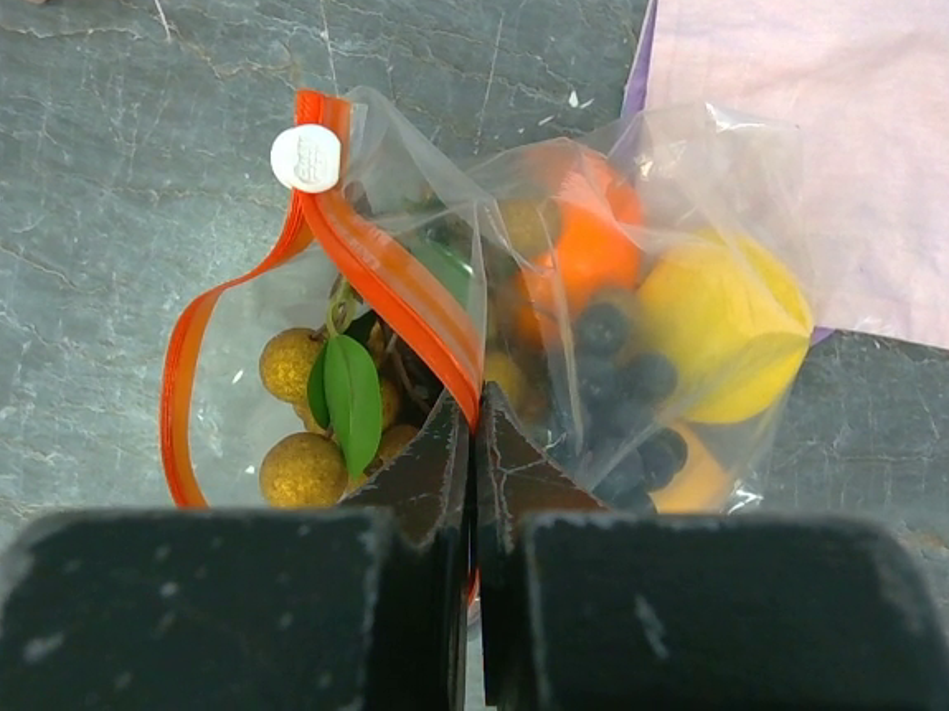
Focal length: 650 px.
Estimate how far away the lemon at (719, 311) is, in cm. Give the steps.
Actual size ≈ 8.8 cm
Endpoints: (680, 245), (772, 401)
Apparent size = sqrt((772 - 680)^2 + (401 - 245)^2) = 181 px
Distance from the camera = focal length * actual size / apparent size = 650 * 8.8 / 181 = 31.6 cm
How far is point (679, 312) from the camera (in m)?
0.289
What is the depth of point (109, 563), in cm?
3.3
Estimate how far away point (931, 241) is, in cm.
31.5
